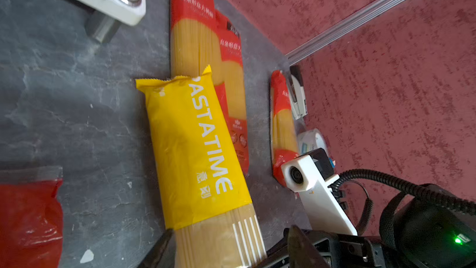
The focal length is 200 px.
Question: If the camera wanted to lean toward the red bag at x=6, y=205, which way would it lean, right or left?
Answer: left

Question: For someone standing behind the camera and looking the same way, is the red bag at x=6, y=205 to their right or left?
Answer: left

